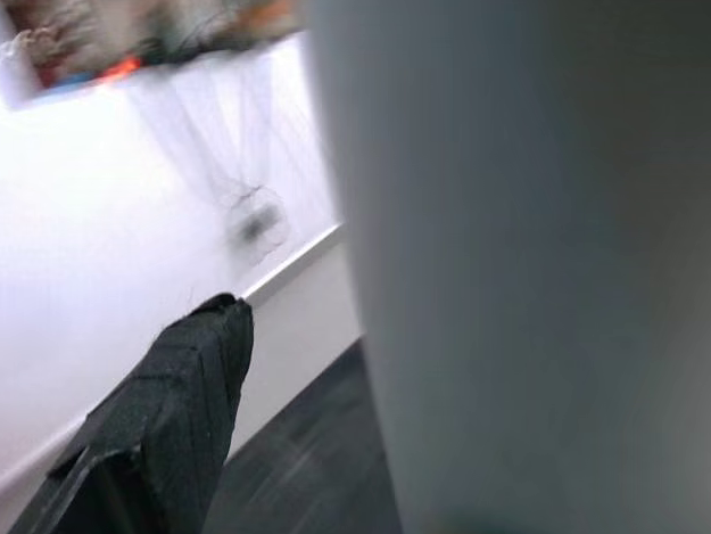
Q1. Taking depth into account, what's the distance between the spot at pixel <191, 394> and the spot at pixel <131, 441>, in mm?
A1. 12 millimeters

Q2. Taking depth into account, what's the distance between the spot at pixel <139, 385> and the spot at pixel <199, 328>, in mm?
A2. 19 millimeters

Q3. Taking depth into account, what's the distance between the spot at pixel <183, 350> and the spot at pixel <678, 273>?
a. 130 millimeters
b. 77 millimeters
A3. b. 77 millimeters

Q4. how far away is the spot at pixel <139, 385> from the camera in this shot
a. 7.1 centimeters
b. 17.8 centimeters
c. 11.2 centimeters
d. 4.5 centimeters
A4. a. 7.1 centimeters

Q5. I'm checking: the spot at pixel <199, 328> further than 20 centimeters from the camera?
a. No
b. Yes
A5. a. No

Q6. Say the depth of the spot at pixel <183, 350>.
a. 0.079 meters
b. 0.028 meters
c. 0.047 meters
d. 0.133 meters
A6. a. 0.079 meters

